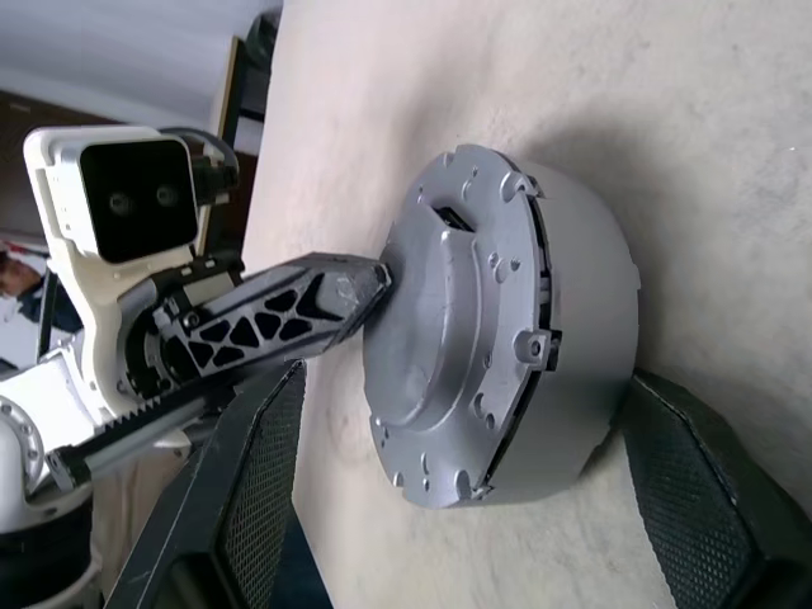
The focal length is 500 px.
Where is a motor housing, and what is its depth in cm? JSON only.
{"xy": [586, 333], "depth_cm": 8.4}
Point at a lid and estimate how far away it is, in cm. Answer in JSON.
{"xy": [438, 317], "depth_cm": 10.5}
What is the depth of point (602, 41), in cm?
12.8
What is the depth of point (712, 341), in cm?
9.2
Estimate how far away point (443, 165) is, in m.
0.122
